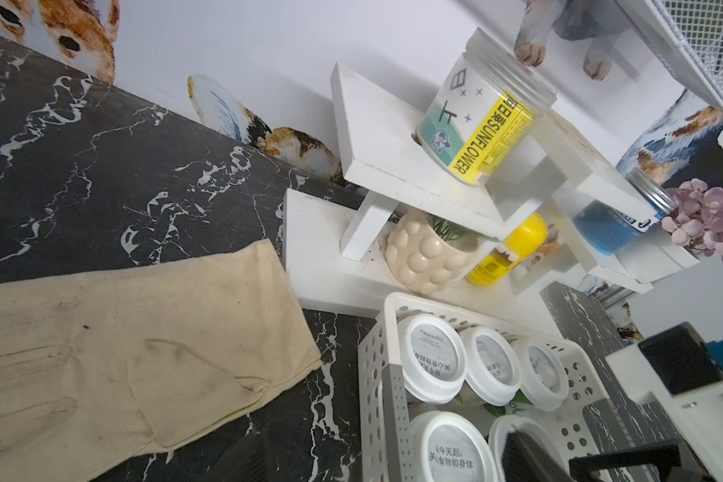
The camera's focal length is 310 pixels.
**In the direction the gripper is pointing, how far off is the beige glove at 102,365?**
The beige glove at 102,365: 8.5 cm.

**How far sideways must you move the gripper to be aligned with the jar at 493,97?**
7.7 cm to the right or so.

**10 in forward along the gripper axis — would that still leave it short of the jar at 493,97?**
No.

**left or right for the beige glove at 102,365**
I'm going with left.

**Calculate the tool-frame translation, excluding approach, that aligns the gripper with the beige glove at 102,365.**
You'd move 17.7 cm to the left and 4.6 cm down.

